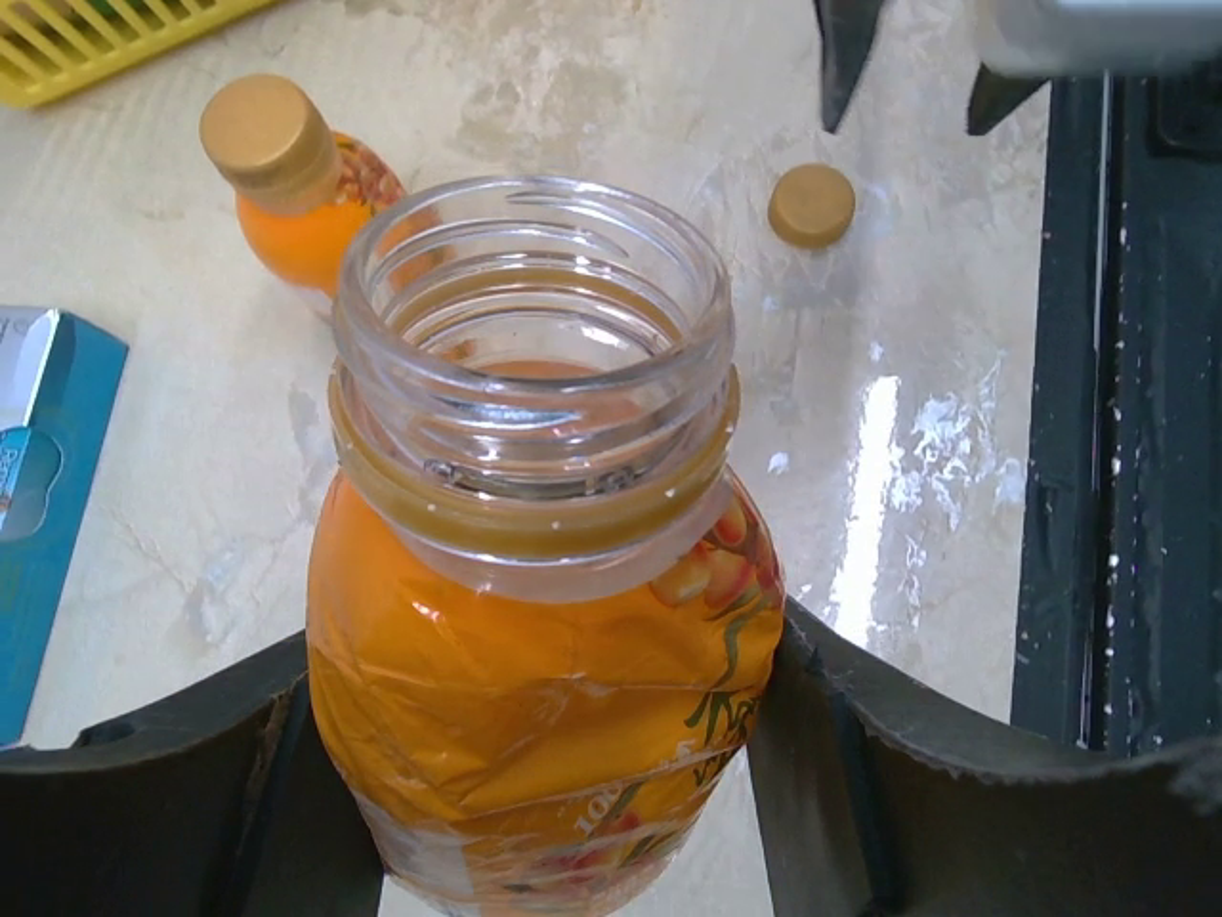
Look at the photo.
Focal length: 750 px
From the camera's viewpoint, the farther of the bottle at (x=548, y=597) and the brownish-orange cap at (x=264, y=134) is the brownish-orange cap.
